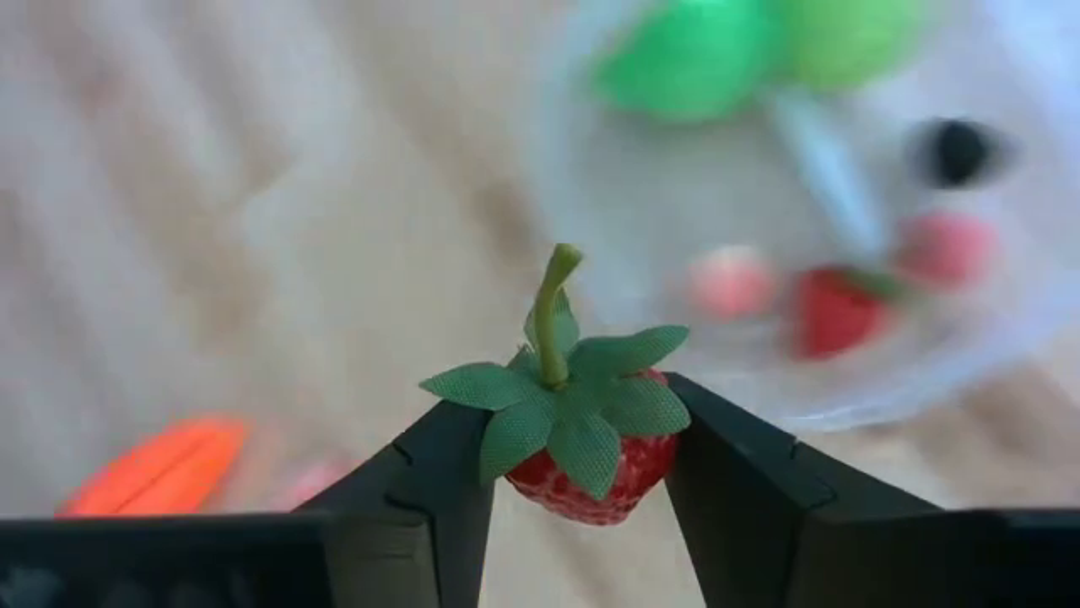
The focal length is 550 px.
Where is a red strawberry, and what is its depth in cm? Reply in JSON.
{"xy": [841, 306], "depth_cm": 18.4}
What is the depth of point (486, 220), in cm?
23.8
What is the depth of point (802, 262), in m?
0.22
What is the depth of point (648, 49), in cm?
19.3
